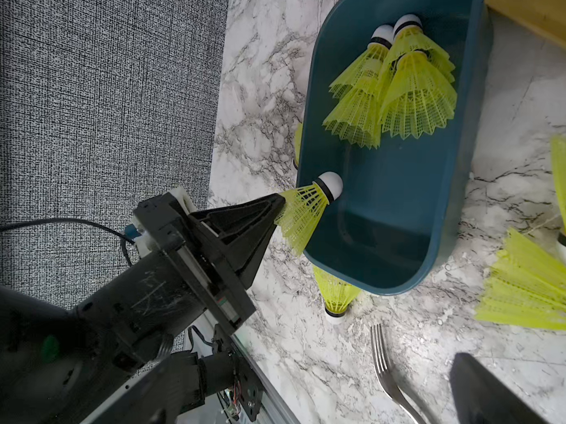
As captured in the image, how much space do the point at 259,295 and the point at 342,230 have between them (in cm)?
24.0

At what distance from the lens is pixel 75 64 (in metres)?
0.601

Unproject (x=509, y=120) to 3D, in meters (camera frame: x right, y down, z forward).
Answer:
(0.176, -0.067, 0.196)

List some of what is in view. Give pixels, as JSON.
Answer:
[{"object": "blue box", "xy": [458, 200]}]

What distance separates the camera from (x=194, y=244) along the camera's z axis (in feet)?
0.684

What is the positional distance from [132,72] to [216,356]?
58.8cm

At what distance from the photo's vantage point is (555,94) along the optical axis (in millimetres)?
174

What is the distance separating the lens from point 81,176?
2.121 feet

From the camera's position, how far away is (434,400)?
23.3cm

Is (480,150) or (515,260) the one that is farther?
(480,150)

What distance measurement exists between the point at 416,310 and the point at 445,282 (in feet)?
0.134

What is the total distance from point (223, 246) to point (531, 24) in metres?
0.269

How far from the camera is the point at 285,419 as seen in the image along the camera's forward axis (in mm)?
418

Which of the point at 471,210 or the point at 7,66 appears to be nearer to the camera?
the point at 471,210

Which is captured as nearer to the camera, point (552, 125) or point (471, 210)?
point (552, 125)

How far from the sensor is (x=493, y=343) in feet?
0.649

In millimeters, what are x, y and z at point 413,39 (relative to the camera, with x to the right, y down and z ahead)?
(108, -132, 218)

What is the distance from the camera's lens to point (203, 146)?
0.765 m
